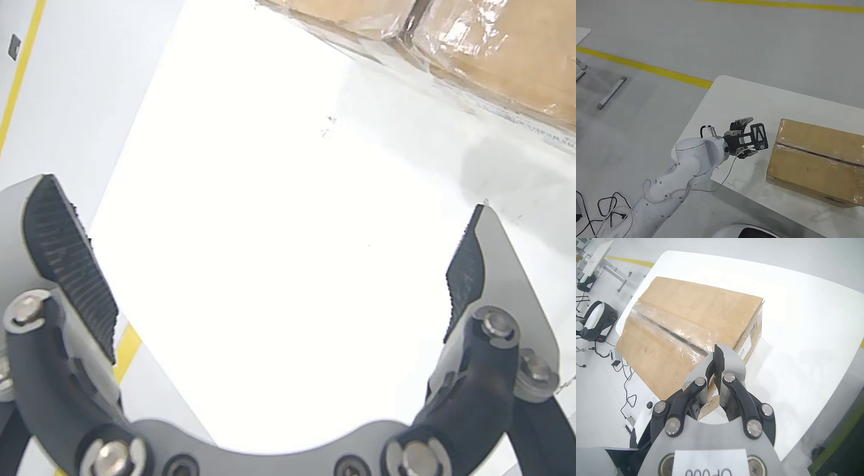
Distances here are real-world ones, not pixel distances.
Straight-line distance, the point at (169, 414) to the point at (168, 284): 1.111 meters.
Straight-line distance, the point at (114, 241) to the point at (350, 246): 0.397 meters.
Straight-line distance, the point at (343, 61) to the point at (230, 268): 0.274 meters.
